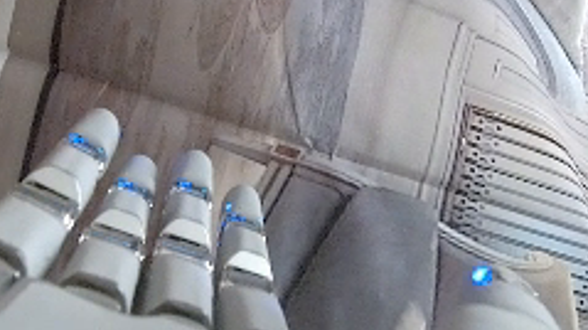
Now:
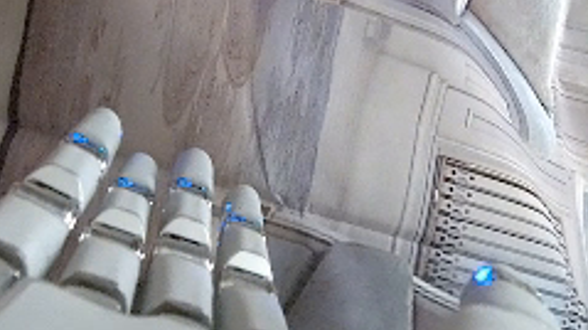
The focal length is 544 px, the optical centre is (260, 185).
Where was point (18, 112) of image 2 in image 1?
[59, 55]
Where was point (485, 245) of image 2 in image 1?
[510, 193]
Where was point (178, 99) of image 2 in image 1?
[212, 44]
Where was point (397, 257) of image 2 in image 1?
[423, 203]
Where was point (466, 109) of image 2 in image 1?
[495, 60]
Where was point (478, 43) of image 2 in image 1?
out of view
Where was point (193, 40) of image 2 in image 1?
out of view
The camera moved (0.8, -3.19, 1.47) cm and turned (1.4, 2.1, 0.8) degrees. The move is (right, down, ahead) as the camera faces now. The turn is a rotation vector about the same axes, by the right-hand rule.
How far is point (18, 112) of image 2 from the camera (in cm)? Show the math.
Same point in image 1: (59, 55)
Lens distortion: small, but non-square pixels can throw off triangulation
Depth: about 42.6 cm
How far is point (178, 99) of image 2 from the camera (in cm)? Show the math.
Same point in image 1: (212, 44)
Lens distortion: small, but non-square pixels can throw off triangulation
Depth: about 42.3 cm
